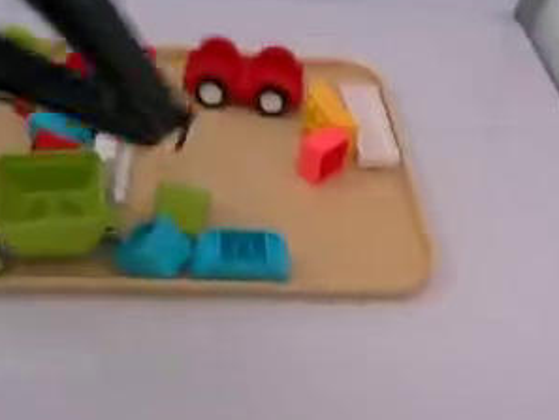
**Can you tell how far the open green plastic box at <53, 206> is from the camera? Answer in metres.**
0.469 metres

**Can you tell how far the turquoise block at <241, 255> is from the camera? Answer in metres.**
0.463 metres

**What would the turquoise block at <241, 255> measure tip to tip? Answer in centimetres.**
6.0 centimetres

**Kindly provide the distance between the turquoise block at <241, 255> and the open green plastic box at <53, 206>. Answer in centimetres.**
12.5 centimetres

